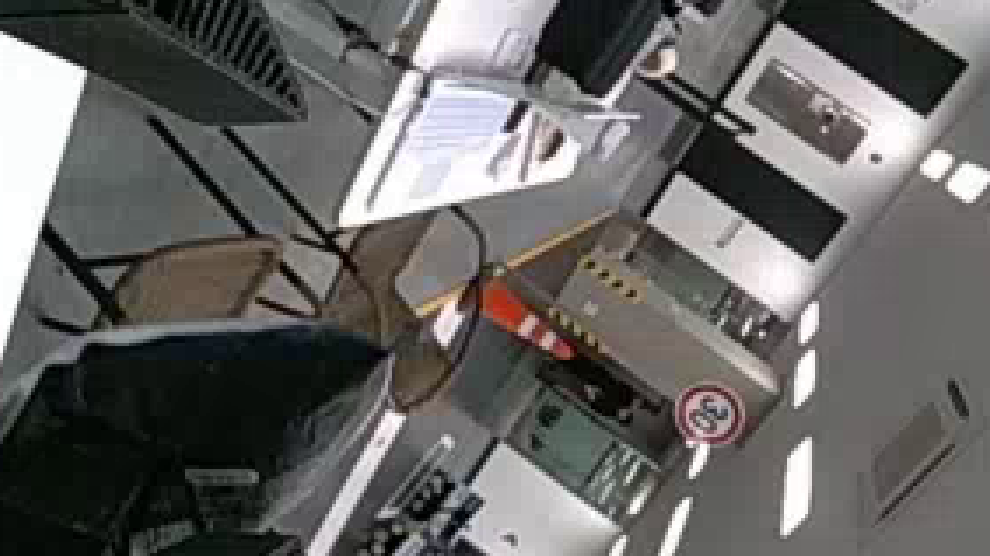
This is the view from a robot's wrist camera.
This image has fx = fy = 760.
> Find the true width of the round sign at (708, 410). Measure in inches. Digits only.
18.0
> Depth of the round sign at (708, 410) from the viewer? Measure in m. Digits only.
5.275
